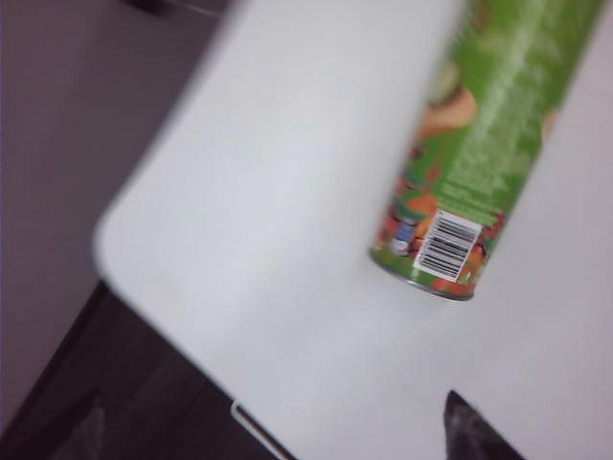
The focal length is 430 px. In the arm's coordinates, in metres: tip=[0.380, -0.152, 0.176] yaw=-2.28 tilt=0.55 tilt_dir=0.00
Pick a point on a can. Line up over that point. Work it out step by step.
Can: at (501, 81)
Going straight down, the gripper lands at: (401, 277)
Offset right in the picture: about 0.044 m
Offset up in the picture: about 0.098 m
Picture right, in the arm's axes = (cos(yaw), sin(yaw)) = (cos(-2.28), sin(-2.28)) = (-0.651, -0.759)
Picture up, in the arm's axes = (-sin(yaw), cos(yaw)) = (0.759, -0.651)
Move = offset right * picture right + offset up * picture up = 0.044 * (-0.651, -0.759) + 0.098 * (0.759, -0.651) = (0.046, -0.097) m
Goal = tip + move = (0.380, -0.152) + (0.046, -0.097) = (0.426, -0.249) m
Distance to move = sqrt(0.046^2 + (-0.097)^2) = 0.107 m
Already lined up (within 0.02 m)? 0.107 >= 0.02, so no
